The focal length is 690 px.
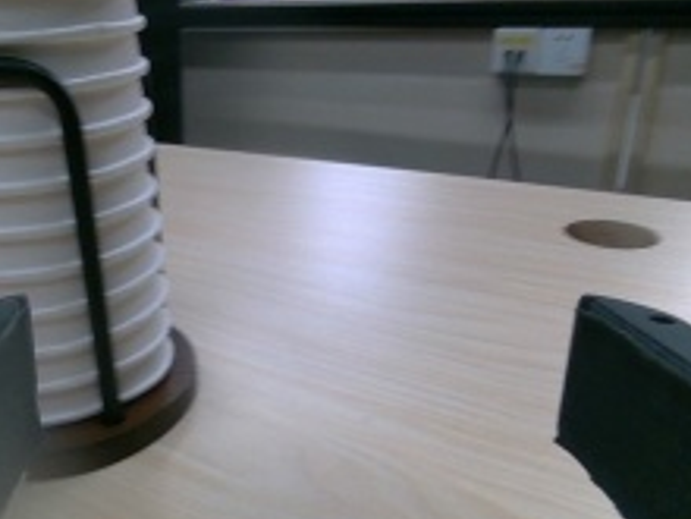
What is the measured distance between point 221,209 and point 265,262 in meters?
0.101

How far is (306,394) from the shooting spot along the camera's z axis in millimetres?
259

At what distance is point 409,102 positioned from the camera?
153.8cm

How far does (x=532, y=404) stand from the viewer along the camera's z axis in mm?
258

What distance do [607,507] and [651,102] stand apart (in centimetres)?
127.8

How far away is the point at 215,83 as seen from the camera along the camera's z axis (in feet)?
5.664

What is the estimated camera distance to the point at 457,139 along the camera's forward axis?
152.5cm

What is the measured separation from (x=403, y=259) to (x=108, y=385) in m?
0.208

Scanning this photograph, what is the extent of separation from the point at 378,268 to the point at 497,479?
17.0cm

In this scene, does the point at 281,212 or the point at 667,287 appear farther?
the point at 281,212

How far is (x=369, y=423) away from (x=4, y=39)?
16.8 centimetres

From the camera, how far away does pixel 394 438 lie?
0.235m

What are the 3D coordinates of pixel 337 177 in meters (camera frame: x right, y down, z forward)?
(-0.008, -0.063, 0.542)

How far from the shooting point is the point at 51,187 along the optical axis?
188 millimetres

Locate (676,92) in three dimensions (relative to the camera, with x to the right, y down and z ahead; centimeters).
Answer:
(57.5, -29.2, 132.1)

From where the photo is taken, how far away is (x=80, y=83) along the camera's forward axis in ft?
0.611

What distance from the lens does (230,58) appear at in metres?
1.679

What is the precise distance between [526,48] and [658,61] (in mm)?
222

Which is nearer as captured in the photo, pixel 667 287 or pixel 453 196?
pixel 667 287

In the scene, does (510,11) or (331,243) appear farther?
(510,11)

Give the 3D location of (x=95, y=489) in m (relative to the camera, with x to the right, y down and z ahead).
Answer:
(-0.079, 0.073, 0.203)

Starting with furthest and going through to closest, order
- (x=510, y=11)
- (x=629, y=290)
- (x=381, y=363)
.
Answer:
(x=510, y=11)
(x=629, y=290)
(x=381, y=363)

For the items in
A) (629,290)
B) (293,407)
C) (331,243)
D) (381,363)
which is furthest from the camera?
(331,243)
